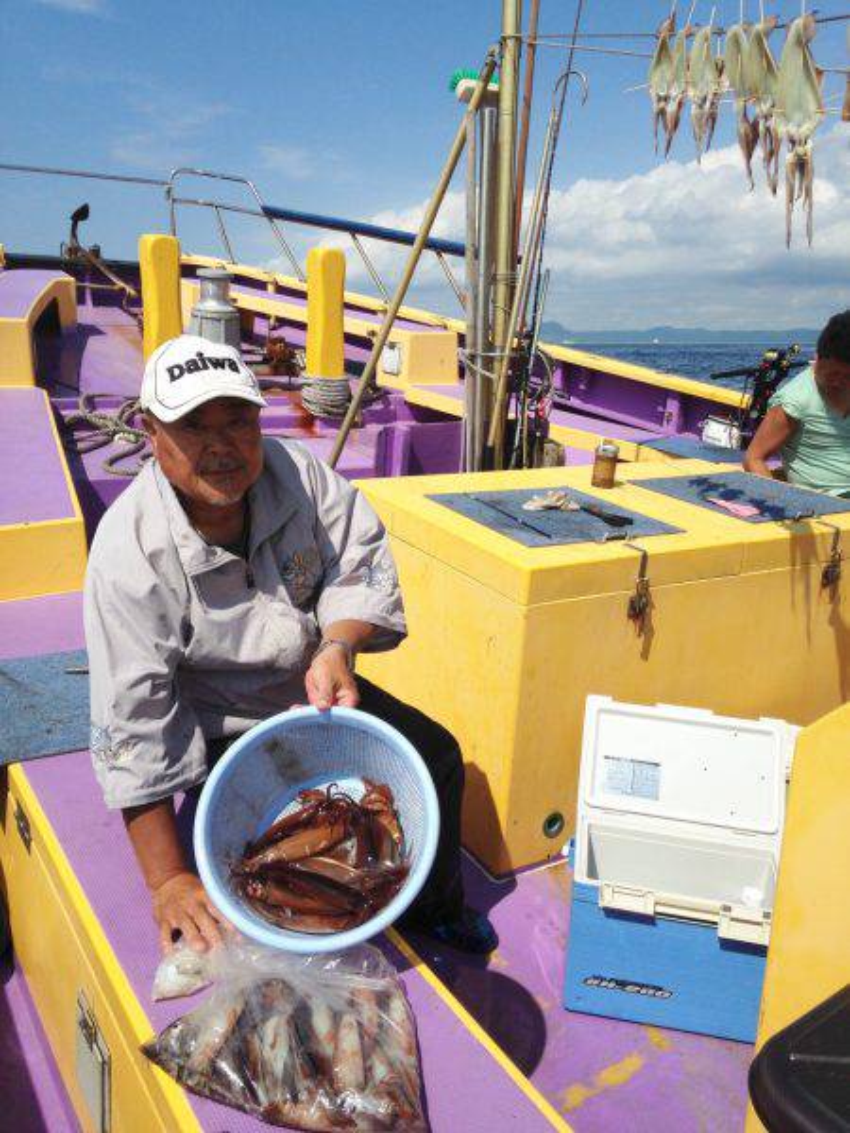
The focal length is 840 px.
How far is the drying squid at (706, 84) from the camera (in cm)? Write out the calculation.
Opposite edges: (704, 27), (704, 153)
Actual span ≈ 35.2 cm
Span in pixels = 153 - 27 = 126 px
Depth = focal length · actual span / span in pixels = 840 · 35.2 / 126 = 234.7 cm
